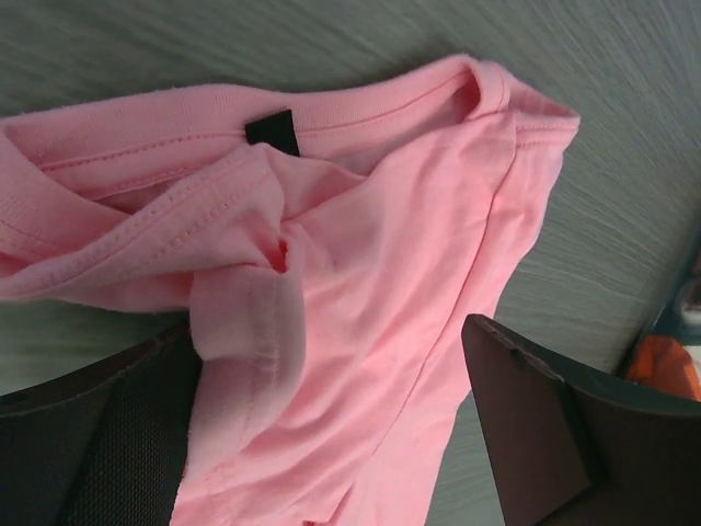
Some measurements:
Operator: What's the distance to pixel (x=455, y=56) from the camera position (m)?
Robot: Roughly 0.16 metres from the viewpoint.
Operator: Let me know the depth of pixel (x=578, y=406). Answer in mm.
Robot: 76 millimetres, roughly.
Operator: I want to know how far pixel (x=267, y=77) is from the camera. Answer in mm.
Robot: Close to 131 millimetres.
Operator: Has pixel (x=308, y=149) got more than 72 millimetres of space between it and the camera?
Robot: yes
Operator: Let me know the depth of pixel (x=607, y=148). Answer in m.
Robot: Roughly 0.27 metres.
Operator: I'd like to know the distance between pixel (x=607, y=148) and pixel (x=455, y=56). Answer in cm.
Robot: Estimated: 17 centimetres.
